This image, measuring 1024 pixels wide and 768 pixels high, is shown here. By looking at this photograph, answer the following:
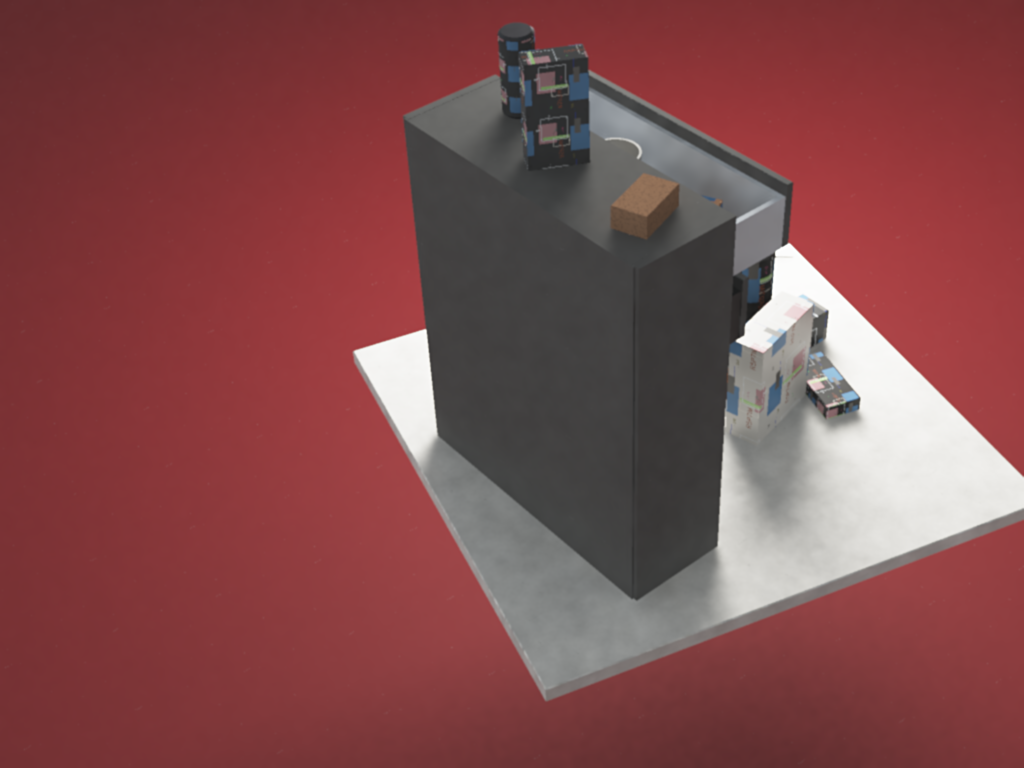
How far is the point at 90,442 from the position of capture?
3.859 meters

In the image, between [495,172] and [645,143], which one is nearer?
[495,172]

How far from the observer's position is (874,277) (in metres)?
4.216

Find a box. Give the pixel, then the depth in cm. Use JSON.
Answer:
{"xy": [644, 206], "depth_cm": 205.7}

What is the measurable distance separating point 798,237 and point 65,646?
88.90 inches

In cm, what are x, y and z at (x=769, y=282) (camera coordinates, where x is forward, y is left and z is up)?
(287.3, -47.5, 18.7)

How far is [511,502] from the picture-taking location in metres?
2.610

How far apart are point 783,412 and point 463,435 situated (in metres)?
0.563

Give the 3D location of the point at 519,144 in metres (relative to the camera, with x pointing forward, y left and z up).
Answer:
(2.256, -0.011, 0.347)

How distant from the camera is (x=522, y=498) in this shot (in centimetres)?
258.6

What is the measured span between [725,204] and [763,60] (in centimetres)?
299.7

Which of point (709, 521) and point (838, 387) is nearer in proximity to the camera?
point (709, 521)

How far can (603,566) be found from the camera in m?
2.462

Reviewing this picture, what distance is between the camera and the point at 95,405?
3.965m

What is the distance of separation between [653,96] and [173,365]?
72.54 inches

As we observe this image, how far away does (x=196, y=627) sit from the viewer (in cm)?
338.6

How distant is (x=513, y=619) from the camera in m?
2.416

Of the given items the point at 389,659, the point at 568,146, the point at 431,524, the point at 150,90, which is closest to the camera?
the point at 568,146
